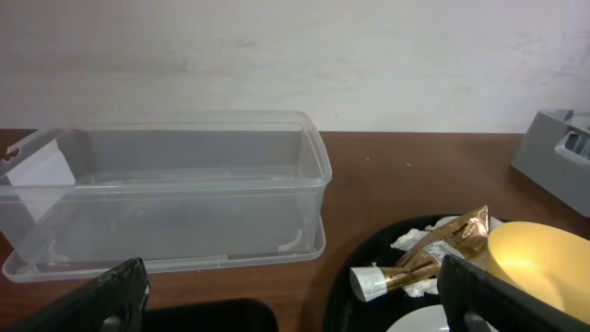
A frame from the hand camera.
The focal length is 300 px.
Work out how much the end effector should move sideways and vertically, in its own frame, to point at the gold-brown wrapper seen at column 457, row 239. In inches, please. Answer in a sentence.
Move the gripper 6.5 inches to the right and 4.9 inches down.
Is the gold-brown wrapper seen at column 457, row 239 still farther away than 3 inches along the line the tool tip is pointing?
yes
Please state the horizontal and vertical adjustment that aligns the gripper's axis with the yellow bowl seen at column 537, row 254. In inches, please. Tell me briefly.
You'd move 10.1 inches to the right and 5.9 inches down.
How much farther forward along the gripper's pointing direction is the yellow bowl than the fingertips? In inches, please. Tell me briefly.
6.7 inches along the approach axis.
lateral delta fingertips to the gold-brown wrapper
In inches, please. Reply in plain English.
6.5 inches to the right to line up with the gold-brown wrapper.
